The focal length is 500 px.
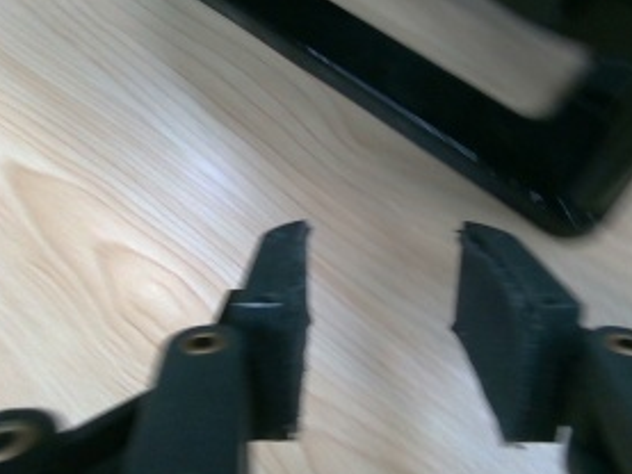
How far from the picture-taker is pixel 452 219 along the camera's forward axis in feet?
0.571

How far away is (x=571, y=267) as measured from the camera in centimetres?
16.3

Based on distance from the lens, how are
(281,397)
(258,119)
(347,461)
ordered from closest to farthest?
(281,397) → (347,461) → (258,119)

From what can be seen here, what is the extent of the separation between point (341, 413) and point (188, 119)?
0.421ft

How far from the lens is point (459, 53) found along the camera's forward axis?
0.670 ft

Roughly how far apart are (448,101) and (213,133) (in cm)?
9.2

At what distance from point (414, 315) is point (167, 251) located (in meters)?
0.089

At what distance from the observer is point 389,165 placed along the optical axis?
18.6 cm

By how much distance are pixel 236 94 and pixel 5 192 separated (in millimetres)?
97

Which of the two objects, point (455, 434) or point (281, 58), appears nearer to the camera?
point (455, 434)

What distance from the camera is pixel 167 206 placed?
7.36 inches

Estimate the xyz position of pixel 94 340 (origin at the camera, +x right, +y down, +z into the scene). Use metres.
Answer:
(-0.073, 0.034, 0.168)

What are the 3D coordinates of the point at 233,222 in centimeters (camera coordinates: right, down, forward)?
(-2.9, -0.5, 18.2)

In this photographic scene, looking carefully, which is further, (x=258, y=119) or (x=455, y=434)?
(x=258, y=119)

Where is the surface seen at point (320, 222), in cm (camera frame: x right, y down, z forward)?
(0.2, -0.5, 17.9)

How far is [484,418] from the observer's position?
147 mm

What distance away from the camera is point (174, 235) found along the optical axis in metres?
0.182

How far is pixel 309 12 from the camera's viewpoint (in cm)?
20.8

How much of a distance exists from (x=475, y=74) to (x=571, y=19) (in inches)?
4.43

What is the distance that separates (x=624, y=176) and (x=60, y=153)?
0.661 feet

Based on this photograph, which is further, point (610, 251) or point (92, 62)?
point (92, 62)

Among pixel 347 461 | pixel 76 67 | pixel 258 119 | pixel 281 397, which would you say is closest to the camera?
pixel 281 397

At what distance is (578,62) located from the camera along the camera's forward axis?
19.7cm
